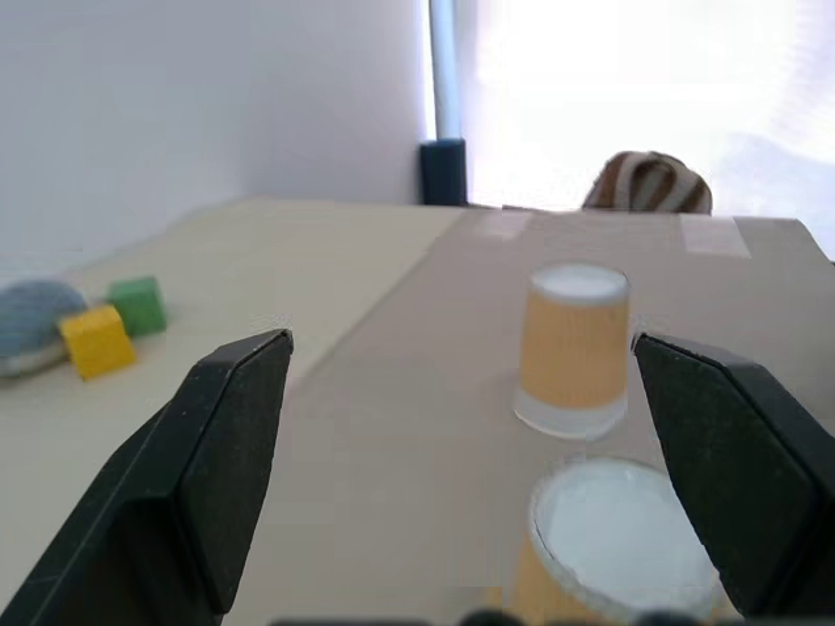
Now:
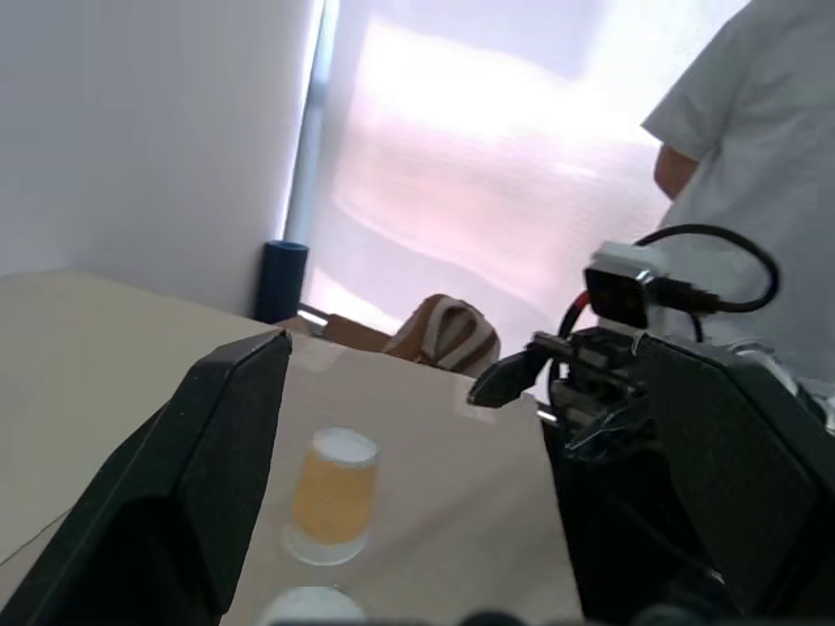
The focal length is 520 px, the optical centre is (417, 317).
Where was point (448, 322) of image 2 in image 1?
[640, 183]
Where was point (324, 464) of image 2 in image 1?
[557, 307]
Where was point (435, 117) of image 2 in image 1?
out of view
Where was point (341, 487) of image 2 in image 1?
[585, 335]
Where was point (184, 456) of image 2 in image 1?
on the gripper
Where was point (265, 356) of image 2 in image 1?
on the gripper
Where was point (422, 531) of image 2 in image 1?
hidden
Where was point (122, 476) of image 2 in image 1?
on the gripper
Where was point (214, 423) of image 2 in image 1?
on the gripper
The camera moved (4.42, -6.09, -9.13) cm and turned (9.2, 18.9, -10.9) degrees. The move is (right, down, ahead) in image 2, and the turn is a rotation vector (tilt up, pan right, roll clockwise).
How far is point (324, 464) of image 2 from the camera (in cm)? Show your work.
Match in image 1: (557, 307)
Lens distortion: small
Corrected for the turn = (557, 307) rotated by (-9.2, -18.9, 10.9) degrees = (375, 400)
Parallax in y = 400 − 464 = -64 px
Pixels from centre = 400 − 317 = 83 px
Depth = (focal length × move down − pixels from centre × move ahead) / parallax = (520 × (-6.09) − 83 × (-9.13)) / (-64) = (-3166.8 − (-757.79)) / (-64) = -2409.01 / (-64) = 37.6 cm
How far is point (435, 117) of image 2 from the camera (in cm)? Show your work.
Match in image 1: out of view, so can't triangulate
Estimated depth ≈ 127.7 cm
